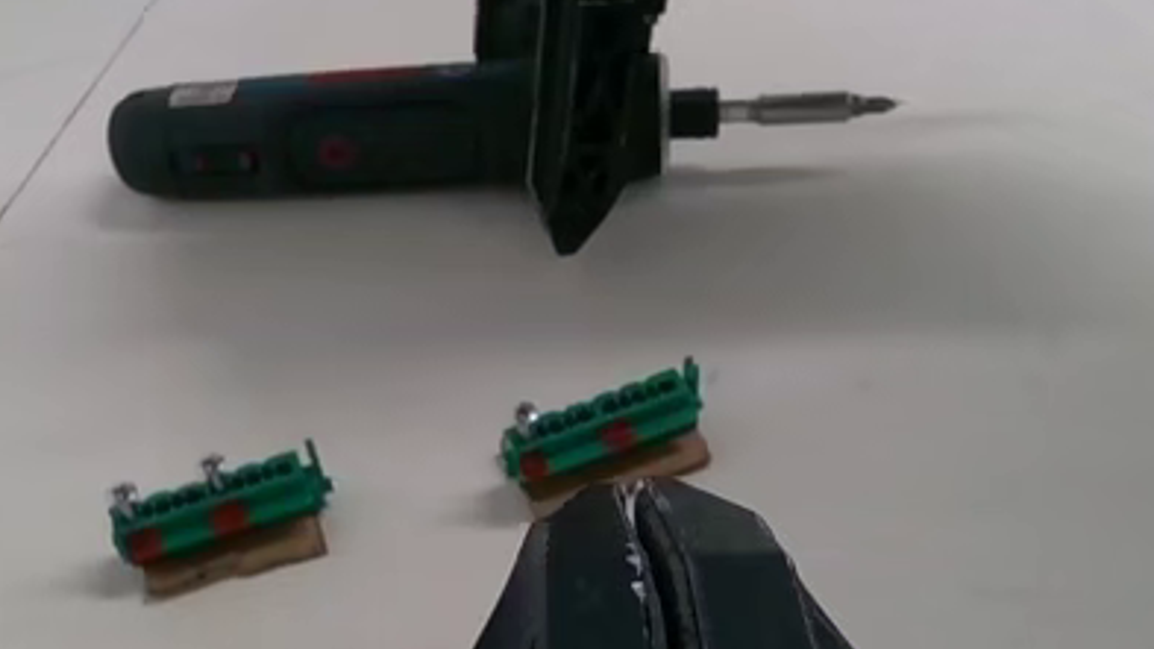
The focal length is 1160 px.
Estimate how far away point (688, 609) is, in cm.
7.2
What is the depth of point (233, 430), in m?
0.285
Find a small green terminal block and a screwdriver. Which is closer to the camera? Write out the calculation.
Small green terminal block: pixel (653, 412), depth ≈ 25.9 cm
Screwdriver: pixel (386, 127), depth ≈ 32.9 cm
Compare the depths: 25.9 < 32.9
Closer: small green terminal block
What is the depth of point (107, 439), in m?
0.288
